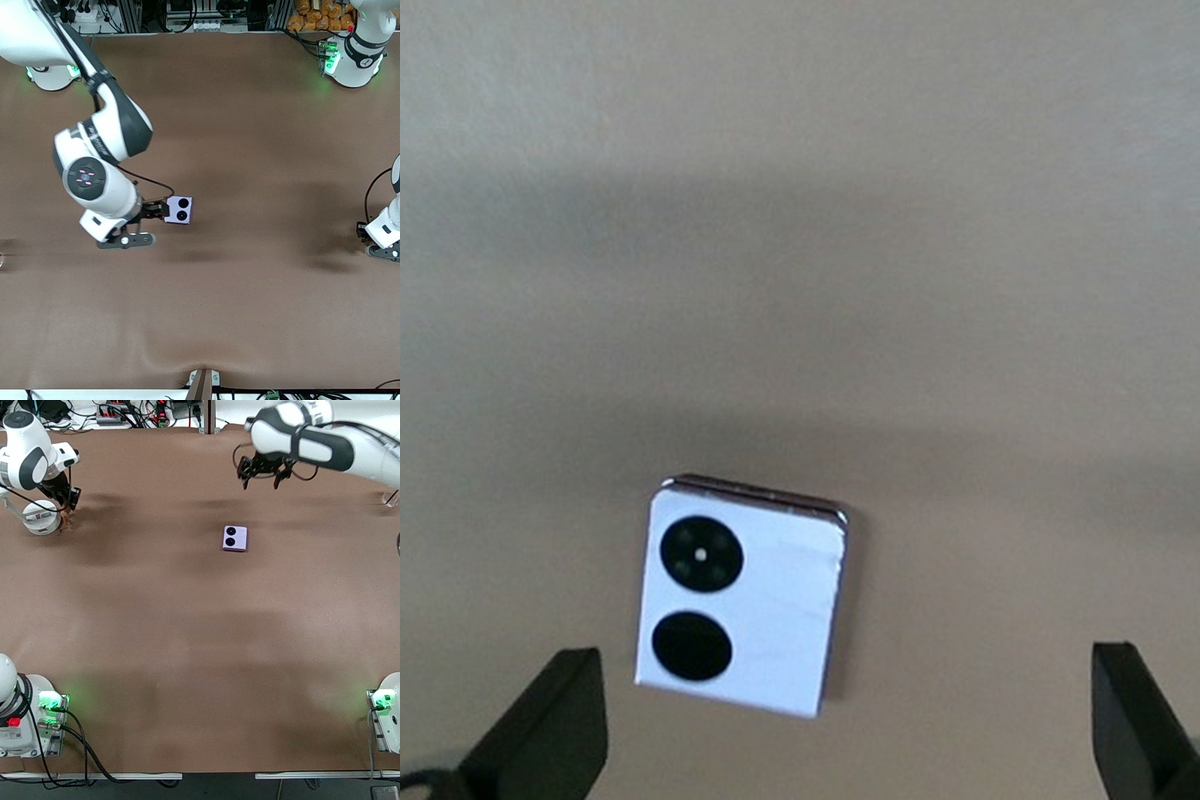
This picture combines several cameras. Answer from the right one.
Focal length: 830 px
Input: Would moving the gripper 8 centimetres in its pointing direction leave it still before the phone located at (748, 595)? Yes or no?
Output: yes
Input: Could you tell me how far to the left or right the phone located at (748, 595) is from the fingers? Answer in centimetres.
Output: left 4.5
